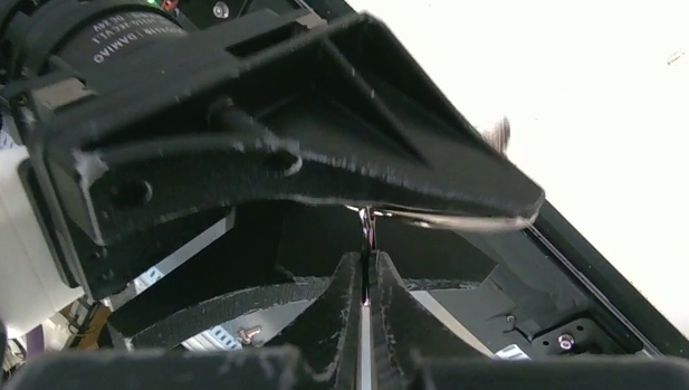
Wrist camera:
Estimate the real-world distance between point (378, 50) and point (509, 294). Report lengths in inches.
Roughly 14.6in.

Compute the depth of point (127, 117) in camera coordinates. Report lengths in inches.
Roughly 4.1in.

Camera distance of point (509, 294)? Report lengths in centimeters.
Roughly 46.0cm.

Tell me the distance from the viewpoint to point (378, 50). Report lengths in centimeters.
Roughly 15.2cm.

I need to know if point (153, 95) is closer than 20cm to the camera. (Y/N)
Y.

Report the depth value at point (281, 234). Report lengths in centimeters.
Roughly 16.7cm.

